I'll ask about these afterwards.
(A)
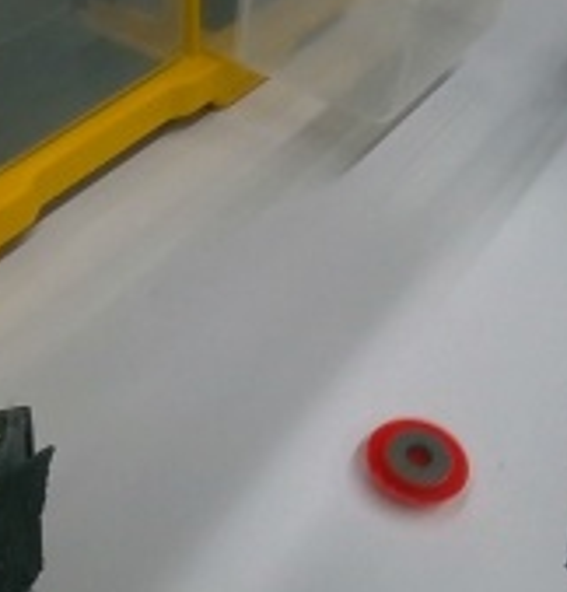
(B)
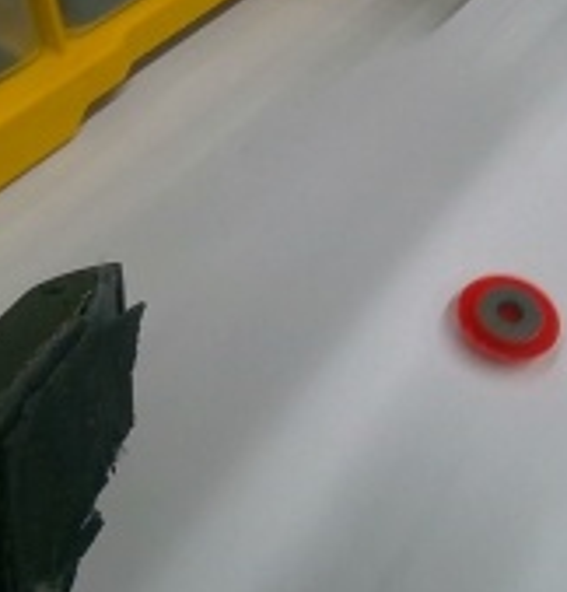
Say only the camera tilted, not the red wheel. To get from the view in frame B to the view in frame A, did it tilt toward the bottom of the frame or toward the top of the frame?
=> toward the top of the frame
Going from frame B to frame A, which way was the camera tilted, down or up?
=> up
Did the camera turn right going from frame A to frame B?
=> no
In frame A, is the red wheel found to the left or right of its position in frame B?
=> left
